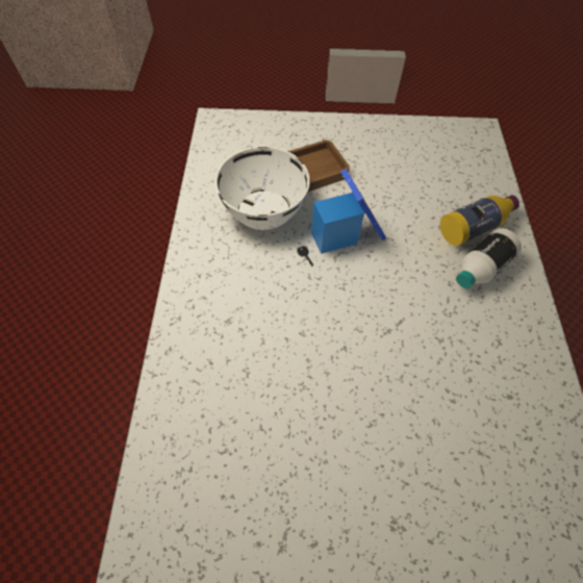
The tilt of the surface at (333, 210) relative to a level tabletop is 0°.
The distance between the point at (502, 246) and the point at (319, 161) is 40.1cm.
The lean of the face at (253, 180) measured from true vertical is 30°.
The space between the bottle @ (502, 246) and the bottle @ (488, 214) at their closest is 0.8cm.
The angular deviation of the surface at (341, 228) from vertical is 0°.
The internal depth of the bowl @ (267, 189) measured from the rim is 8.2cm.
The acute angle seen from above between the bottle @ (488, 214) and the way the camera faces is 61°.
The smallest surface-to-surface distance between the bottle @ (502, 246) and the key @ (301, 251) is 24.9cm.
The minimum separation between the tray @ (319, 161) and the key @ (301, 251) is 13.7cm.
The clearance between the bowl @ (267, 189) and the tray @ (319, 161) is 2.2cm.
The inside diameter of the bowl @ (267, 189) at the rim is 16.5cm.
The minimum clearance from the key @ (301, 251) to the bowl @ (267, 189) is 5.3cm.
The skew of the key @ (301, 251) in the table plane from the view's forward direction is 29°.
